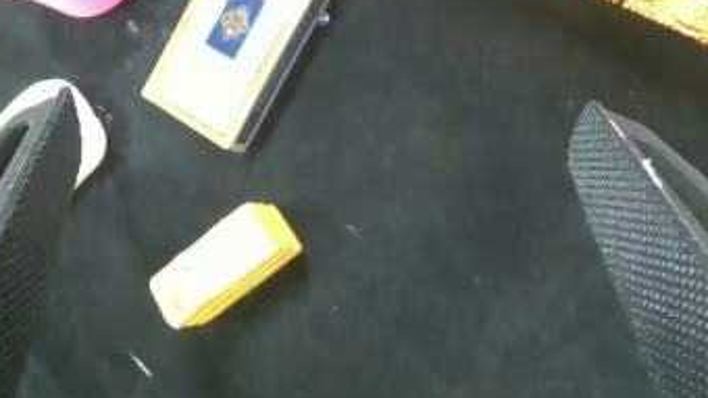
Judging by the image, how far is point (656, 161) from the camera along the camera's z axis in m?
0.11

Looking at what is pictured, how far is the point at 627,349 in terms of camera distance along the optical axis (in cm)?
28.3

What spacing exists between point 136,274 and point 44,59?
0.481 ft

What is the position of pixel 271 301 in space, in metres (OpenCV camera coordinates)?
(-0.041, 0.050, 0.332)

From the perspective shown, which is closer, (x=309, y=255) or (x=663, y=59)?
(x=663, y=59)

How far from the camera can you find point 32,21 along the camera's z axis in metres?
0.39

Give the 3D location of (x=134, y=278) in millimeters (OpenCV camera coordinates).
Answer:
(-118, 43, 357)

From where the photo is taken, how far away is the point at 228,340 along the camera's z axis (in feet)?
1.11

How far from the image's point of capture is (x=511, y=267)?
29.9cm

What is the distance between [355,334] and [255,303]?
53 millimetres

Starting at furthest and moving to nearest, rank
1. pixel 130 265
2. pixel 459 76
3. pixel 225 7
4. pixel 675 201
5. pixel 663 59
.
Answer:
1. pixel 130 265
2. pixel 225 7
3. pixel 459 76
4. pixel 663 59
5. pixel 675 201

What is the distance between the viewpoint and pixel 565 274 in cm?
29.2

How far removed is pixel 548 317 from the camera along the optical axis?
29.2cm

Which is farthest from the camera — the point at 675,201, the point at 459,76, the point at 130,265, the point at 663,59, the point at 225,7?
the point at 130,265

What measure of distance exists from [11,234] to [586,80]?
25.7cm

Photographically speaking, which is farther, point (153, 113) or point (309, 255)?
point (153, 113)

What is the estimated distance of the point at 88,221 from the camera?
36.9 centimetres

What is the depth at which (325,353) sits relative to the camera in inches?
12.62

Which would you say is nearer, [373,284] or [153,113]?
[373,284]

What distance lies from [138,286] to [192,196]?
0.06 metres

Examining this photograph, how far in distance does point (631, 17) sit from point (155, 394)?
286 millimetres

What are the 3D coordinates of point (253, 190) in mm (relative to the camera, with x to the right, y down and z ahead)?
(-51, -4, 340)

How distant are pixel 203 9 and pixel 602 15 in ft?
0.62
